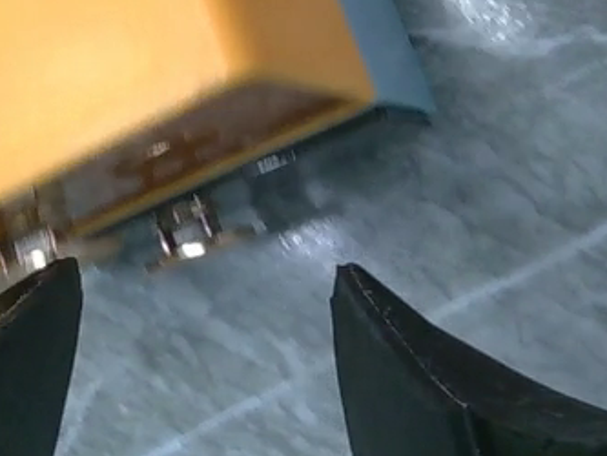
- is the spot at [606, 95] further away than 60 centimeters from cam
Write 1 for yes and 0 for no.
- 0
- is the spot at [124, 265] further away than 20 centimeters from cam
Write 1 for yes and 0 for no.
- 1
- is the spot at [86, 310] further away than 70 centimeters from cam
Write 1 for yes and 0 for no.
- 0
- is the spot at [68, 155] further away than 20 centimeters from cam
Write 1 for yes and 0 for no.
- 0
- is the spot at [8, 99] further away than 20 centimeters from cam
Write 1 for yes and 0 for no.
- 0
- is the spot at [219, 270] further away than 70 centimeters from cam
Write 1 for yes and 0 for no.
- 0
